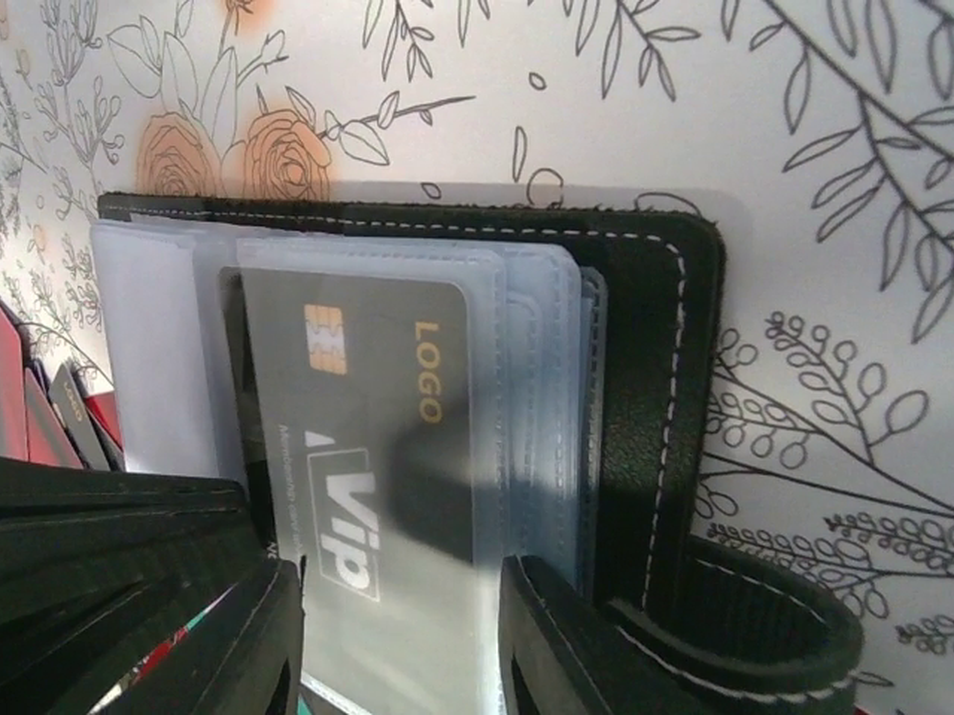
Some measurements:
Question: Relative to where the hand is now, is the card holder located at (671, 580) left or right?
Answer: right

